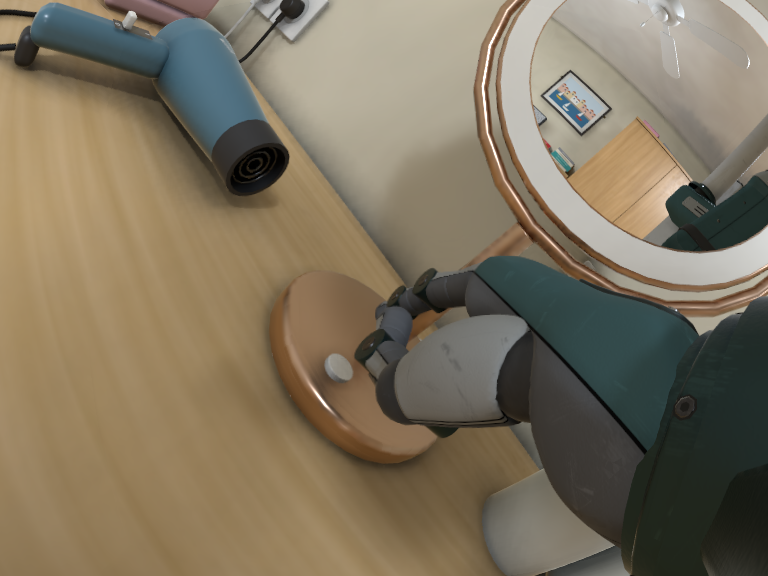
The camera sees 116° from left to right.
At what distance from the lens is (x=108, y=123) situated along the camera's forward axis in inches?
8.33

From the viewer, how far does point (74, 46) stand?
0.174 meters

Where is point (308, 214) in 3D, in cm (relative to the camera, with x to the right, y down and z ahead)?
(-7.4, -7.2, 35.9)

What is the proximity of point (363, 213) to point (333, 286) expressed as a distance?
207 millimetres

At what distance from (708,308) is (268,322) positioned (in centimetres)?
26.0

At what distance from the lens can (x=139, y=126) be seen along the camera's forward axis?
23.9 cm

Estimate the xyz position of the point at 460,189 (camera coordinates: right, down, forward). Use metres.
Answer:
(0.084, -0.108, 0.399)

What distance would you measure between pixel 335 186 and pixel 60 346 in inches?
15.45

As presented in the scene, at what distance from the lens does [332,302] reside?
0.827 feet

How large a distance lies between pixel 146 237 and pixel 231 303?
0.214 ft

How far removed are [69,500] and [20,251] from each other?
11.3cm

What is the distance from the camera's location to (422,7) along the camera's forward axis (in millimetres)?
390

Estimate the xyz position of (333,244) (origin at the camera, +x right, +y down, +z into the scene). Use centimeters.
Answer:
(-4.8, -4.2, 35.8)

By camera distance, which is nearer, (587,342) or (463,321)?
(587,342)

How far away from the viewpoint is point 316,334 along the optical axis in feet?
0.719

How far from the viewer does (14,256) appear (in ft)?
0.372

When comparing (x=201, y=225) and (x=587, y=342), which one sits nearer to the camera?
(x=587, y=342)

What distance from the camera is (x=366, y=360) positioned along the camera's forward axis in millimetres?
145

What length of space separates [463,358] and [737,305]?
0.616 feet

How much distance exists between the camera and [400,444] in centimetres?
21.0

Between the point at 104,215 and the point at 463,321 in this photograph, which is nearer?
the point at 463,321

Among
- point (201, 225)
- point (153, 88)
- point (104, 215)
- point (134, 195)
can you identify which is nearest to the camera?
point (104, 215)

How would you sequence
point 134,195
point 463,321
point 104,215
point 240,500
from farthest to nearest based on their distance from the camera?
point 134,195
point 104,215
point 240,500
point 463,321
